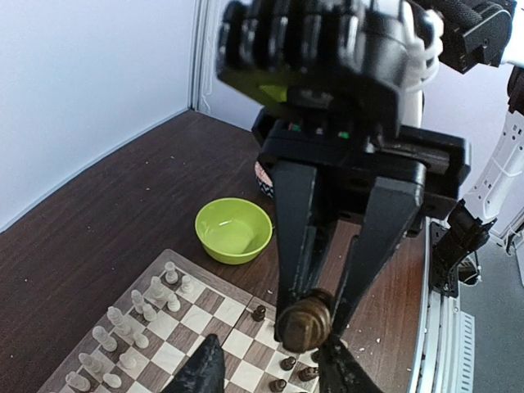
Tool tip moves 34 centimetres along its heading. Still short of the square wooden chessboard at (219, 309) afterwards? No.
Estimate the left/right move needed to align the gripper with the square wooden chessboard at (219, 309). Reply in plain English. The lateral shift required before the jaws line up with the square wooden chessboard at (219, 309) is 6.7 centimetres to the left.
How far left/right must the TCP travel to sit in line with the lime-green bowl at (233, 228)? Reply in plain English. The left/right displacement of the lime-green bowl at (233, 228) relative to the tool tip is 6.3 centimetres to the left.
Where does the dark pawn at (259, 314) sit laterally compared with the fingertips? Reply in plain English. The lateral offset of the dark pawn at (259, 314) from the gripper fingertips is 1.6 centimetres to the left.
